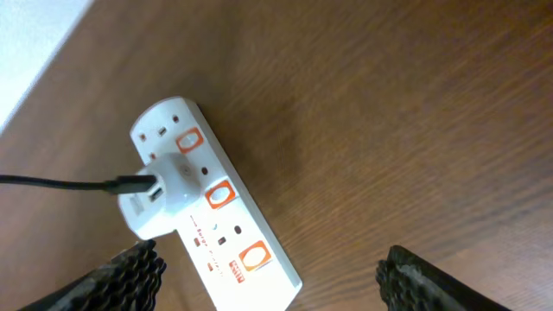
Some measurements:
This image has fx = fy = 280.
nearest pick (pixel (168, 269), pixel (394, 88))	pixel (394, 88)
camera range to pixel (212, 29) (inches)	10.5
real distance pixel (260, 89) to pixel (212, 29) (inches)	3.2
pixel (416, 158) distance from lens (inches)	7.5
pixel (18, 142) depth estimate (inches)	15.5
camera-to-pixel (260, 89) distance (inches)	9.5
distance camera to pixel (170, 162) (inches)	8.0
